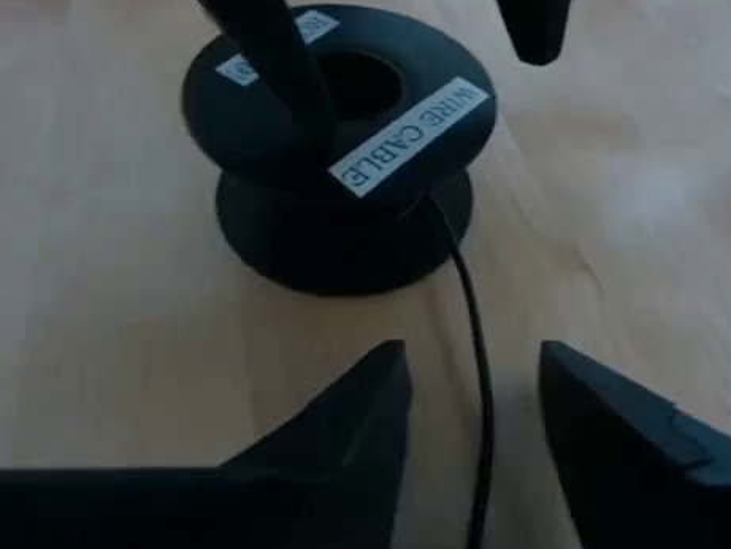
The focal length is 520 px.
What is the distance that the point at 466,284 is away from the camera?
0.12 meters

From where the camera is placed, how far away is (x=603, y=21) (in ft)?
0.58

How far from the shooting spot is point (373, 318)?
0.11 metres

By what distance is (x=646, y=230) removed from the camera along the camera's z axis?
0.12 meters

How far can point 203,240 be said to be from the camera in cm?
12.2

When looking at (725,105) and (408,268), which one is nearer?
(408,268)

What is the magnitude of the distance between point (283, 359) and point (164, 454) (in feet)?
0.08

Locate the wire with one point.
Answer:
(476, 327)

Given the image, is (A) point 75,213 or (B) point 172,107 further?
(B) point 172,107

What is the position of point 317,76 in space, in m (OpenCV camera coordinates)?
(-0.008, -0.034, 0.091)

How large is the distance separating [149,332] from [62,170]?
2.23 inches

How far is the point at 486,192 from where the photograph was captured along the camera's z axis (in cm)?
13.1

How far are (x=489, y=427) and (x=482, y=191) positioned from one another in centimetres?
6.1

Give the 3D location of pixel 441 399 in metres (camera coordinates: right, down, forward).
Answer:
(0.015, 0.025, 0.101)

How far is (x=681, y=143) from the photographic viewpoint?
0.14m

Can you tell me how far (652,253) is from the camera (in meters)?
0.12

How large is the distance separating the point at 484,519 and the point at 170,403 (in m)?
0.06

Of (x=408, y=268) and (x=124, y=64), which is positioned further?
(x=124, y=64)

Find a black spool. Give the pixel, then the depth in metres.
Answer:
(332, 143), 0.099 metres
